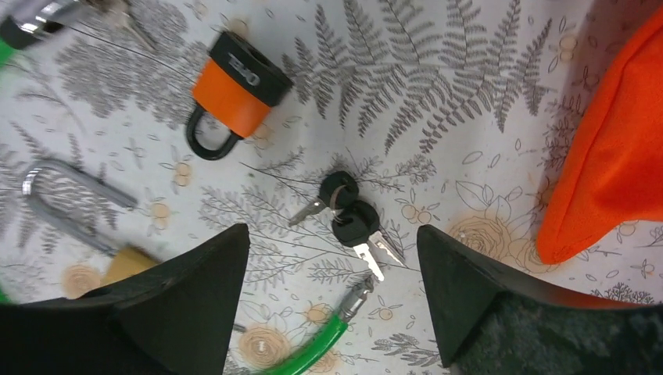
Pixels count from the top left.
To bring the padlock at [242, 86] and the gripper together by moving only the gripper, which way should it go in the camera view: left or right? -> left
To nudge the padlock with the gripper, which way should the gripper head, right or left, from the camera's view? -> left
